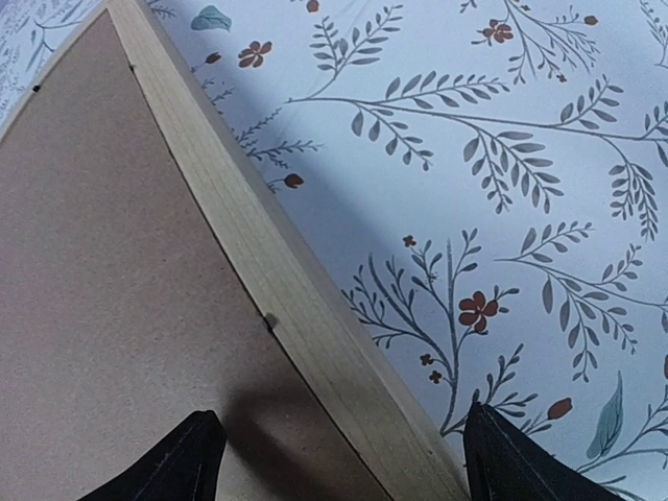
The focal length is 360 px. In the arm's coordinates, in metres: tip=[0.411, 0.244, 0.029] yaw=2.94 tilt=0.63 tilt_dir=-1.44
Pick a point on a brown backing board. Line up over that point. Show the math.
Brown backing board: at (133, 329)
Spot straight below the gripper: (340, 431)
Gap right in the picture ≈ -0.078 m
Gap up in the picture ≈ 0.027 m
Picture right, in the arm's axes = (cos(yaw), sin(yaw)) = (cos(2.94), sin(2.94)) = (-0.980, 0.200)
Picture up, in the arm's axes = (-sin(yaw), cos(yaw)) = (-0.200, -0.980)
Move = gap right · picture right + gap up · picture up = -0.078 · (-0.980, 0.200) + 0.027 · (-0.200, -0.980) = (0.071, -0.042) m
Target = tip + move = (0.411, 0.244) + (0.071, -0.042) = (0.482, 0.202) m
Distance to move = √(0.071² + (-0.042)²) = 0.082 m
Already lined up (within 0.02 m)? 0.082 ≥ 0.02, so no
